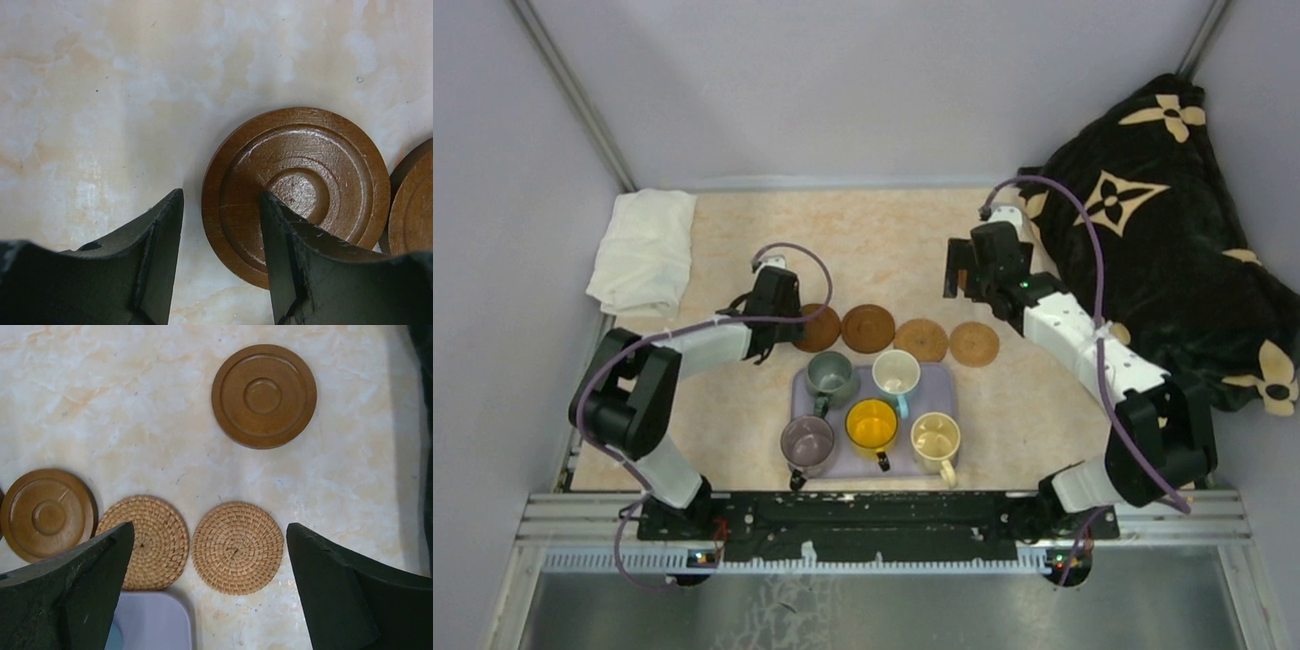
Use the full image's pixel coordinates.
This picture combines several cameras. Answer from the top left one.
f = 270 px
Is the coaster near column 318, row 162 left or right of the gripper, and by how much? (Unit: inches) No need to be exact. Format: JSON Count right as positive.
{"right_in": 2}
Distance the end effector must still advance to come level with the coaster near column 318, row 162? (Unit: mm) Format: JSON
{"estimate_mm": 16}
